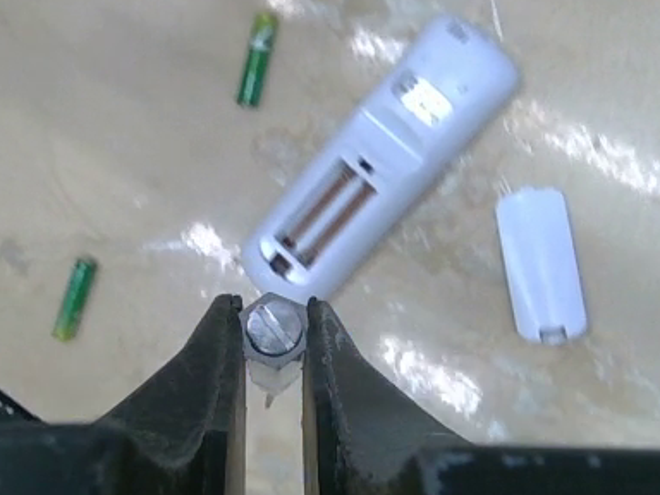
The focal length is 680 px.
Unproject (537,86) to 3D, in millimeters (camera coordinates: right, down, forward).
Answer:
(85, -66, 282)

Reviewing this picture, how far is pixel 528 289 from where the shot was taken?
279 millimetres

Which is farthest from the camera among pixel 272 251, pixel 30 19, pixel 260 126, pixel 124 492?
pixel 30 19

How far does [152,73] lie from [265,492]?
0.210m

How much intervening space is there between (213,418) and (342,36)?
248 mm

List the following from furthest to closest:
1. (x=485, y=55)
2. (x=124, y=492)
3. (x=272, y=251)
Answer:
(x=272, y=251)
(x=485, y=55)
(x=124, y=492)

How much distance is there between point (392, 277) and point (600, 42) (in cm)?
12.7

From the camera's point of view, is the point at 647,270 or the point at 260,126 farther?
the point at 260,126

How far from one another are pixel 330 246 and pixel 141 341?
0.380 ft

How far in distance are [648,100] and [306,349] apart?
21.6 centimetres

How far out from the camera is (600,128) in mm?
276

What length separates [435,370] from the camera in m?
0.297

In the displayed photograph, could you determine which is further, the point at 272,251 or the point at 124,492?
the point at 272,251

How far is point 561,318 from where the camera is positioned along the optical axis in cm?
27.4

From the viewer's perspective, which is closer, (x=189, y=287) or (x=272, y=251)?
(x=272, y=251)

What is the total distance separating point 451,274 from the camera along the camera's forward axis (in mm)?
294

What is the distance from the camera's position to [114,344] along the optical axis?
1.113ft

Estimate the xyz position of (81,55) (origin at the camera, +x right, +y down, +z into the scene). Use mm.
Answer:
(-128, -99, 338)

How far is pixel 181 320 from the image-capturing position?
12.94 inches

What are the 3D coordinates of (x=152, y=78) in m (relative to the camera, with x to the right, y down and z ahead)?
(-0.088, -0.084, 0.328)

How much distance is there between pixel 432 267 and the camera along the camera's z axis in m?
0.296

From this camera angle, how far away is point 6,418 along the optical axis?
1.166 feet

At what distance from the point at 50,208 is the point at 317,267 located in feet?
0.509
